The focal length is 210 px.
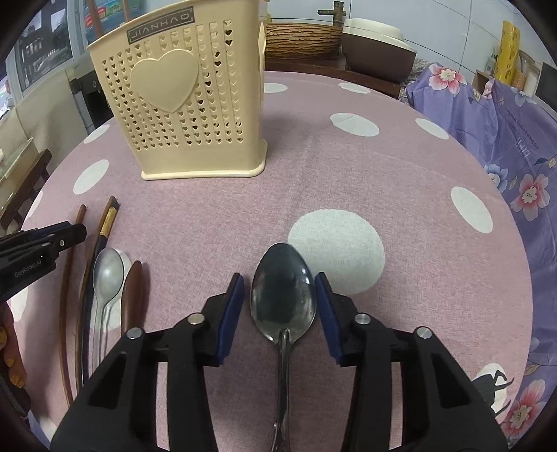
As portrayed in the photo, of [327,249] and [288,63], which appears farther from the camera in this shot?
[288,63]

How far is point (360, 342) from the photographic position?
6.8 cm

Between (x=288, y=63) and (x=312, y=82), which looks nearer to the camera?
(x=312, y=82)

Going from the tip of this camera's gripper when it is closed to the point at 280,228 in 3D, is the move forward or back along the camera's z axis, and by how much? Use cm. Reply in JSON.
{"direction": "forward", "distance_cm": 2.7}

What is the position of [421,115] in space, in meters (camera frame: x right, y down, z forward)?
(0.288, -0.222, 0.322)

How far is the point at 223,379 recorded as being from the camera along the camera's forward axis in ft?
0.308

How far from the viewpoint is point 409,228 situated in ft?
0.510

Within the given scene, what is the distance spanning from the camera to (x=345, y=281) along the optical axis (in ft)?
0.431

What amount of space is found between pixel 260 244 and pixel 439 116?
2.147 feet

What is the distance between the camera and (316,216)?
163mm

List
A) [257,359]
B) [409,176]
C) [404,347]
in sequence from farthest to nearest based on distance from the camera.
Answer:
1. [409,176]
2. [257,359]
3. [404,347]

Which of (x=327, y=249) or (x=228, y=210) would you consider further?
(x=228, y=210)

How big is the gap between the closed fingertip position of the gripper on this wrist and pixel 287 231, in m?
0.040

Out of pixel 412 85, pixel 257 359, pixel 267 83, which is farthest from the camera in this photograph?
pixel 412 85

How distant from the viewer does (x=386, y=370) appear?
4.9cm

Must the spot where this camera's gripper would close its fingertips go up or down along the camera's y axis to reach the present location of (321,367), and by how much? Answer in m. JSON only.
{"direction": "down", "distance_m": 0.044}

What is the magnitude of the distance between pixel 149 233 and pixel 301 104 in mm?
282

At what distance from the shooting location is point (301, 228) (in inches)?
6.14

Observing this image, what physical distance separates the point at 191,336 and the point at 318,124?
0.267m

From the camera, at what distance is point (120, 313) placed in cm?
11.1

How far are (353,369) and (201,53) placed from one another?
215 mm

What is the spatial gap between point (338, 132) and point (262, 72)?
139 mm

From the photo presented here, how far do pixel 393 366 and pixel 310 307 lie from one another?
6.9cm

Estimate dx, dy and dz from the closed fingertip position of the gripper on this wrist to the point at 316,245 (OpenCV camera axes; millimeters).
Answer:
(25, -22, 18)

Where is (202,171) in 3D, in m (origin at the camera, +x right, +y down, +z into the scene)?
(-0.072, -0.050, 0.188)

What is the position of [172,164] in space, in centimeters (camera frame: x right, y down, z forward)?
(-10.1, -5.7, 18.0)

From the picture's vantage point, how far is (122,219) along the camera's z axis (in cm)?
16.2
